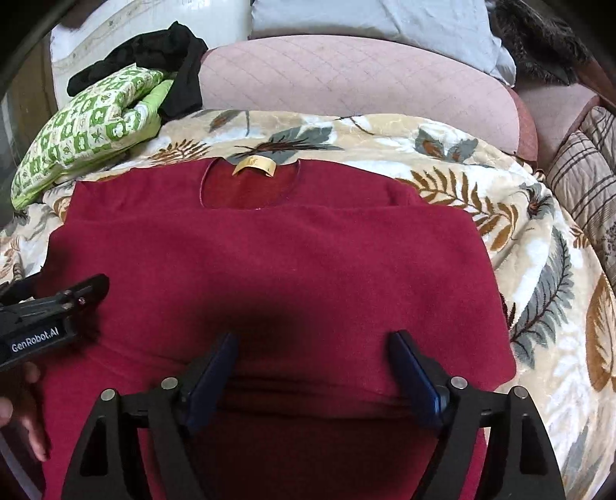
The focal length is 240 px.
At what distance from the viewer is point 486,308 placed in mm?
102

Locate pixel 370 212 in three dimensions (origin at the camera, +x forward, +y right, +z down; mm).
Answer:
(163, 44, -43)

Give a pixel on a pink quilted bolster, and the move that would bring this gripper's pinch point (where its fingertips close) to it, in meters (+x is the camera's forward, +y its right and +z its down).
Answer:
(358, 80), offset (0.150, 0.075, -0.339)

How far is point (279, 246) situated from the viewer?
0.14 metres

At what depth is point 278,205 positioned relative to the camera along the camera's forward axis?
0.18m

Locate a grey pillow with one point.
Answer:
(385, 23)

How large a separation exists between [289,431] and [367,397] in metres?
0.04

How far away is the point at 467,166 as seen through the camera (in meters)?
0.23

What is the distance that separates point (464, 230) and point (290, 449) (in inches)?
6.89

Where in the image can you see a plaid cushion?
[585, 173]

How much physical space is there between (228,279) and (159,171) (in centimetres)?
20.1

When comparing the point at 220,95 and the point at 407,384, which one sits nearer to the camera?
the point at 407,384

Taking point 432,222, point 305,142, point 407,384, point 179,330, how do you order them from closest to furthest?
point 407,384 < point 179,330 < point 432,222 < point 305,142

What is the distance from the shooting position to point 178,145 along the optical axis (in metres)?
0.32

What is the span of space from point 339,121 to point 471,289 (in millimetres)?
295

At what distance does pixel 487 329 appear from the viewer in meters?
0.10

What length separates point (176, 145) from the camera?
0.32 meters

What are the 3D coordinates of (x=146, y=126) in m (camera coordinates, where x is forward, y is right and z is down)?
(0.282, -0.283, -0.254)

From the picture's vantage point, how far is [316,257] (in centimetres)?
13.3

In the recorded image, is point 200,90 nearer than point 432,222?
No
